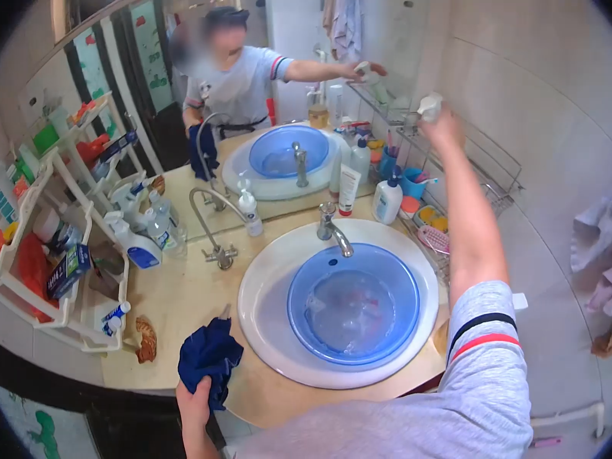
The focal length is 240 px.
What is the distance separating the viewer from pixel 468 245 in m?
0.261

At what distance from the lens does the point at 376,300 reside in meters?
0.638

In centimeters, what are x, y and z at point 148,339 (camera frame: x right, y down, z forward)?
(-40.9, 28.3, 45.9)

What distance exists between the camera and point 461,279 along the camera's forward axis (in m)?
0.259

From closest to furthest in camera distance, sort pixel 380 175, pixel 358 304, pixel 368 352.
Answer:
1. pixel 368 352
2. pixel 358 304
3. pixel 380 175

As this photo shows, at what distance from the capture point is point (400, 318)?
23.06 inches

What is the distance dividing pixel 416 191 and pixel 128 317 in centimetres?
97.3

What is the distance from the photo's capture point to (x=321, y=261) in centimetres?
66.9

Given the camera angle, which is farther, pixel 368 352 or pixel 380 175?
pixel 380 175

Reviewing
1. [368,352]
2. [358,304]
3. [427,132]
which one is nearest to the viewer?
[427,132]

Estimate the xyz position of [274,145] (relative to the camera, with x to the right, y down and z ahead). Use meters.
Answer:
(-0.144, -0.378, 1.008)

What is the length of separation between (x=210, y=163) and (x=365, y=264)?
718mm

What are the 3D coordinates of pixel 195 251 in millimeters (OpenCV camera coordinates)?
(-344, 67, 678)

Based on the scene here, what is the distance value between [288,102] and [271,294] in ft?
4.474

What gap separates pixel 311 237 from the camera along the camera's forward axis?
0.690m

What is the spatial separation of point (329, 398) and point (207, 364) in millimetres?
273

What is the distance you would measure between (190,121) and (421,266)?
44.43 inches

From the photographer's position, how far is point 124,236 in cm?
49.8

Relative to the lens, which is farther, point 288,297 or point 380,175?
point 380,175

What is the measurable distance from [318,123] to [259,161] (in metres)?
0.360

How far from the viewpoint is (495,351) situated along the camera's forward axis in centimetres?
15.1

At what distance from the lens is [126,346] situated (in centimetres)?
47.2

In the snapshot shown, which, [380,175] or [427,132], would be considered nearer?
[427,132]
